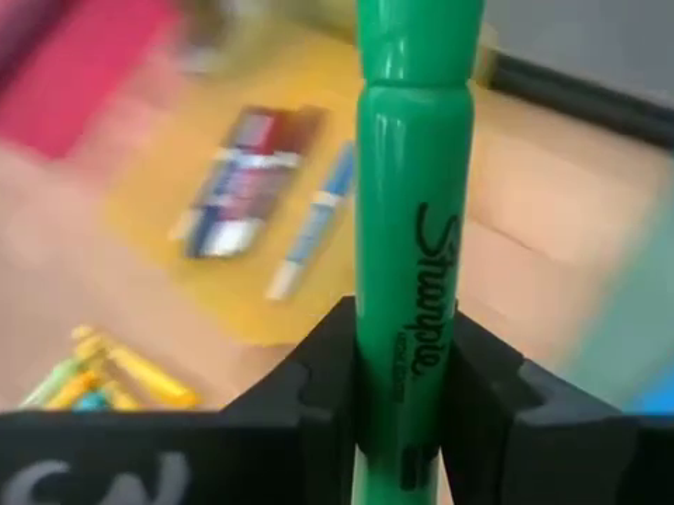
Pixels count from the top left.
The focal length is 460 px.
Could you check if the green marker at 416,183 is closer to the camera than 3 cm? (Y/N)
N
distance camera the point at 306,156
The camera is 37.0 cm from the point at 306,156.
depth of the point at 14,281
About 43.4 cm.
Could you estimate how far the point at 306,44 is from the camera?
The camera is 40.8 cm from the point at 306,44.
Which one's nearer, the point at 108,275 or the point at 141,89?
The point at 108,275 is in front.
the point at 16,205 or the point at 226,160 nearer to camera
The point at 226,160 sits closer.
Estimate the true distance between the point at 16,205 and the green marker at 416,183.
Roughly 54.0 cm in a straight line.
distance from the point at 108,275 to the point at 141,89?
Roughly 20.7 cm in a straight line.
